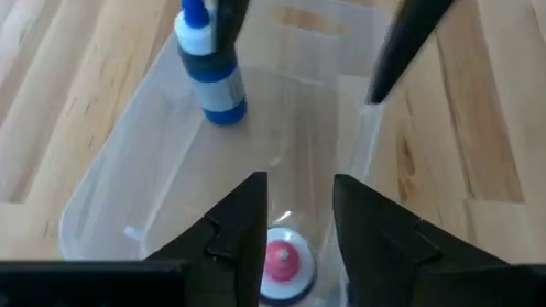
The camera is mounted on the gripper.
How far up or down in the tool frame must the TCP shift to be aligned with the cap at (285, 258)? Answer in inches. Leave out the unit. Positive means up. -3.9
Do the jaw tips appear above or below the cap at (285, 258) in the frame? above
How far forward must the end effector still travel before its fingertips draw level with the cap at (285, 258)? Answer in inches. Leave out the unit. 3.5
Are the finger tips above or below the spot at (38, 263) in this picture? above
